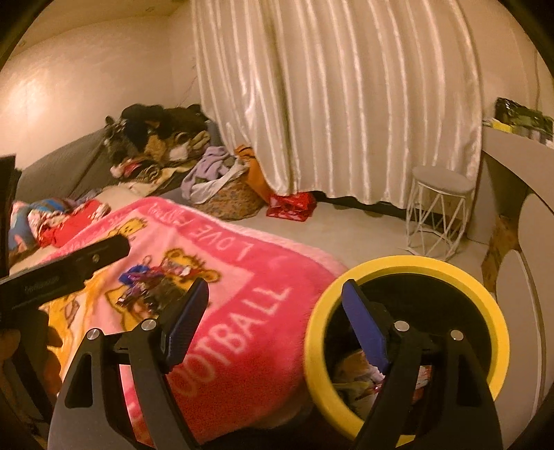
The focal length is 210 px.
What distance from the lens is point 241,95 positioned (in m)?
1.379

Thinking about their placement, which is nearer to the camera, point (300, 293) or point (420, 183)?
point (300, 293)

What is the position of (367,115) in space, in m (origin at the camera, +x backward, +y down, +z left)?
(-1.026, -0.652, -0.531)

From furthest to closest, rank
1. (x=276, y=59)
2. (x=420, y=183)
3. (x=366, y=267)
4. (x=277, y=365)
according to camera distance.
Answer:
1. (x=276, y=59)
2. (x=420, y=183)
3. (x=366, y=267)
4. (x=277, y=365)

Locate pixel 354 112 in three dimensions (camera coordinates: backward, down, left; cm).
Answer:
(-106.5, -68.0, -46.4)

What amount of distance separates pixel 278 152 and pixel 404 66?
3.346ft

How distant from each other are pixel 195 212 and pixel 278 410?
491mm

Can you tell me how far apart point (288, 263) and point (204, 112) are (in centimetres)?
189.3

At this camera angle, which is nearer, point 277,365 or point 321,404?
point 321,404

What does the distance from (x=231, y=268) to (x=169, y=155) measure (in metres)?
1.588

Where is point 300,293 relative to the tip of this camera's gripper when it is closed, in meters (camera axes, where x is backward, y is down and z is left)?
(-0.160, 0.057, -0.033)

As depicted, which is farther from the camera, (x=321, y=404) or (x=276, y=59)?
(x=276, y=59)

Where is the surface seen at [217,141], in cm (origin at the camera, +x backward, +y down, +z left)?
(-178.4, -79.1, 53.1)

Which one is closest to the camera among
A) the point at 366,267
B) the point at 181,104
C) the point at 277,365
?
the point at 277,365

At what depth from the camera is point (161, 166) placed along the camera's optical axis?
1534 mm

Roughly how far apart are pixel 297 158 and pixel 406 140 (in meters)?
0.757

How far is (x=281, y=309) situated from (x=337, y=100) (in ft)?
4.148

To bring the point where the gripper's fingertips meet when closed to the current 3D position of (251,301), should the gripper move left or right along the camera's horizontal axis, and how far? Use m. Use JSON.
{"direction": "left", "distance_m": 0.035}

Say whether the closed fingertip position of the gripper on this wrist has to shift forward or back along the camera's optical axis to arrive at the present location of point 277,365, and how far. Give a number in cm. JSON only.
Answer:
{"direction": "forward", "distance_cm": 7.2}

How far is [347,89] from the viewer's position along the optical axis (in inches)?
39.63

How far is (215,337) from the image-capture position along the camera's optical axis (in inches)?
9.15

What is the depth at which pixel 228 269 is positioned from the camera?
353 mm

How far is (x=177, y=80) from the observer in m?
1.927

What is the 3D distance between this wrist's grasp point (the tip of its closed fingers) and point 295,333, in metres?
0.143

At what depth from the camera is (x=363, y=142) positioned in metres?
1.124

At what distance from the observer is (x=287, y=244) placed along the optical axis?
1.294 ft

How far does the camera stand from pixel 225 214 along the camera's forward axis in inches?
60.41
